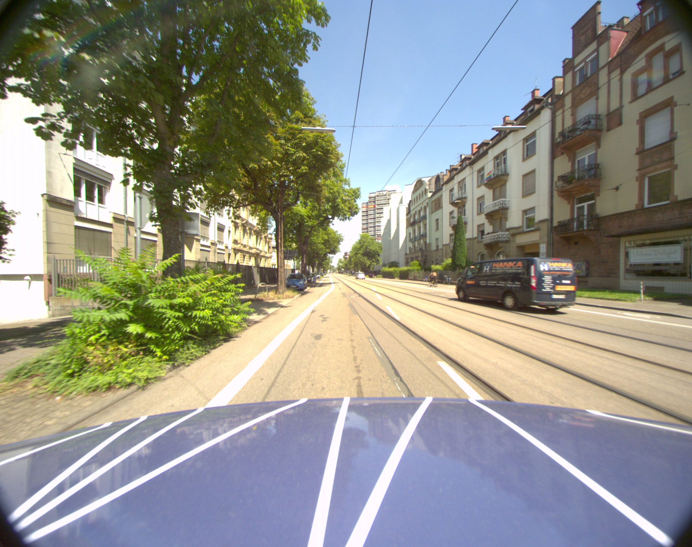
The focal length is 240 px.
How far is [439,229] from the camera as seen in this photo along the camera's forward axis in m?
41.9

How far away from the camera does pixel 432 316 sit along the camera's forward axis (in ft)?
24.8

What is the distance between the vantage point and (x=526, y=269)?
8.30m

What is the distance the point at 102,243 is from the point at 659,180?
34512mm

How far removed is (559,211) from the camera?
65.9 ft

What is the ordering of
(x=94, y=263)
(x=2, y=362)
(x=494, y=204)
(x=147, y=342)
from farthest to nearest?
(x=494, y=204)
(x=94, y=263)
(x=2, y=362)
(x=147, y=342)

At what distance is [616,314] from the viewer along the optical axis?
320 inches

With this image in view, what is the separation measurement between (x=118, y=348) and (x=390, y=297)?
10325 mm

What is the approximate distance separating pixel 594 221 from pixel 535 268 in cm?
1524

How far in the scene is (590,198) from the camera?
704 inches

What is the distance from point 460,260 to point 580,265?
19327mm

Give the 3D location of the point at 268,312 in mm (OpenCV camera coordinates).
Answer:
(-3322, 1541, 10211)

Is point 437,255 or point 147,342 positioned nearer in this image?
point 147,342

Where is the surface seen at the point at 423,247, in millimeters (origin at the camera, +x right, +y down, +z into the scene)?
(14190, -5430, 45352)

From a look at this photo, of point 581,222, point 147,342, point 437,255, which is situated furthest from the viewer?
point 437,255

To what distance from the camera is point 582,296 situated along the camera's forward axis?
7.03 meters

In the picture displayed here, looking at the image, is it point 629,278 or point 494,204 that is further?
point 494,204

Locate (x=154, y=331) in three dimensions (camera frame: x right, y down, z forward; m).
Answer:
(-3.22, 0.91, 4.06)

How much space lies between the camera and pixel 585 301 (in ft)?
23.2

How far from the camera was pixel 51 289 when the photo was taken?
37.0ft

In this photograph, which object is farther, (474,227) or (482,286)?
(474,227)

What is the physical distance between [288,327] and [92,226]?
46.4 ft

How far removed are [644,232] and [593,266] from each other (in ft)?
43.6
